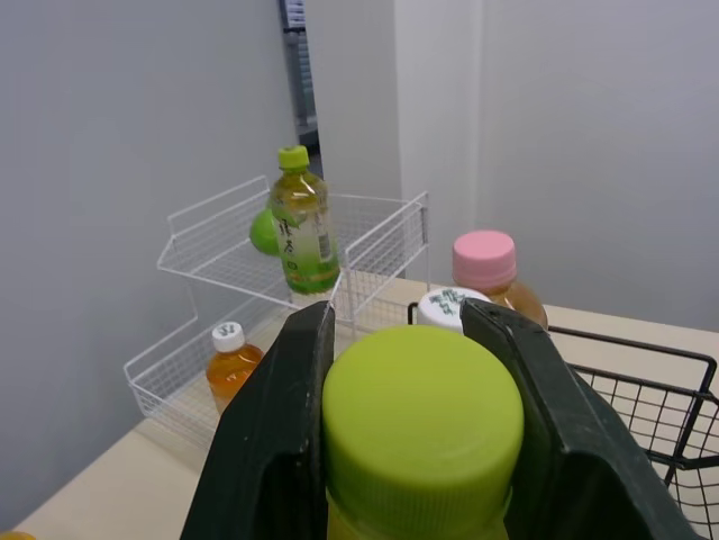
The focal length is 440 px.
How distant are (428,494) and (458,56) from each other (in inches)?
38.05

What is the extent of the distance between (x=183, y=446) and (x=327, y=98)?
650mm

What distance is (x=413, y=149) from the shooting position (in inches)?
33.02

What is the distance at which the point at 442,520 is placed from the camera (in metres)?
0.061

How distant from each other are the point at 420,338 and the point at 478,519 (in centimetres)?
2.9

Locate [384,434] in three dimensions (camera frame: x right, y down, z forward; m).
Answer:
(0.003, 0.023, 0.062)

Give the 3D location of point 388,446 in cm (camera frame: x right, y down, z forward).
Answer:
(0.4, 2.4, 6.1)

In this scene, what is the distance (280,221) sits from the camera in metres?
0.430

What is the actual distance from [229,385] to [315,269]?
0.143 metres

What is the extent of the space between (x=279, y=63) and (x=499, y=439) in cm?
92.8

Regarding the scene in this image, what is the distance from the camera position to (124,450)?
1.603 feet

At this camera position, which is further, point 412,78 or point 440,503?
point 412,78

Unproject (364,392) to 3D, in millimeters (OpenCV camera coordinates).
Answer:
(1, 19, 68)

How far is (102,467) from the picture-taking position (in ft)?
1.554

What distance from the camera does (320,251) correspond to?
0.448m

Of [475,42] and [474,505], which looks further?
[475,42]

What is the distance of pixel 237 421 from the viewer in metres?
0.062

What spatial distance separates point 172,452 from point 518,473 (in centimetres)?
50.3

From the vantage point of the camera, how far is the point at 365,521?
64mm

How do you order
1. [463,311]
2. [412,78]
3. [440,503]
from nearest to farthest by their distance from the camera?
[440,503], [463,311], [412,78]

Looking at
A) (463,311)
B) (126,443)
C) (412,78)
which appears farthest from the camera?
(412,78)

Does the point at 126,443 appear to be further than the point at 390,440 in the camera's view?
Yes

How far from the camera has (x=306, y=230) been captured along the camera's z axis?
43.1cm
